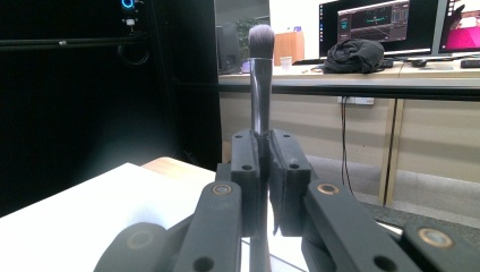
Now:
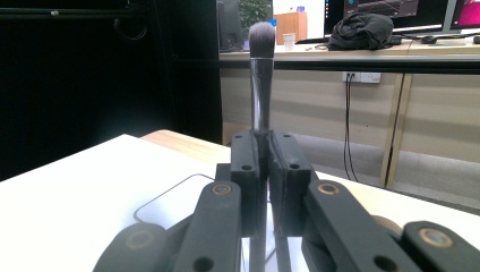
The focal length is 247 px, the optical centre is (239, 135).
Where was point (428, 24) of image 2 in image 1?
[417, 48]
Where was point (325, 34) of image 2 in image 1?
[320, 56]
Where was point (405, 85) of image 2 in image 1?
[399, 106]
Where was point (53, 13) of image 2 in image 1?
[61, 43]
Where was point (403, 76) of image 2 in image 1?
[396, 99]
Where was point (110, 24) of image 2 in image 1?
[114, 51]
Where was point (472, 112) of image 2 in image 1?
[464, 133]
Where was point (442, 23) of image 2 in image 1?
[430, 47]
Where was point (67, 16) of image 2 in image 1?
[74, 45]
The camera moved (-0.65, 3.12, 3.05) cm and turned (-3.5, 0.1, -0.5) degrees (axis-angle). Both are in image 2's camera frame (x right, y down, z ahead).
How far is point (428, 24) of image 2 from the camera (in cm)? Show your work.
Same point in image 1: (417, 48)
Lens distortion: small
Without the rotation = (417, 48) rotated by (3.5, -0.1, 0.5) degrees = (421, 32)
Disparity in y = 32 - 24 = 8 px, too small to triangulate
Depth ≈ 128.9 cm
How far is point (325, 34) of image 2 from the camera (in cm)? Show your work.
Same point in image 1: (320, 56)
Lens distortion: small
Without the rotation = (320, 56) rotated by (3.5, -0.1, 0.5) degrees = (322, 40)
Disparity in y = 40 - 34 = 6 px, too small to triangulate
Depth ≈ 160.1 cm
